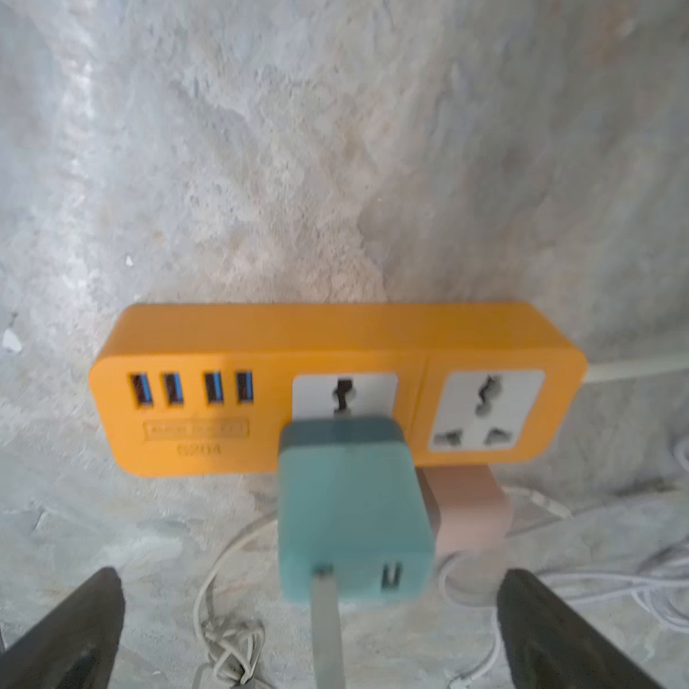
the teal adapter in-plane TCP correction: 1.1 cm to the right, 1.0 cm up
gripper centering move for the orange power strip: 0.8 cm to the right, 2.5 cm up
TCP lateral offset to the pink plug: 5.9 cm to the right
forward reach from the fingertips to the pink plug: 4.4 cm
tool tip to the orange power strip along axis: 4.7 cm
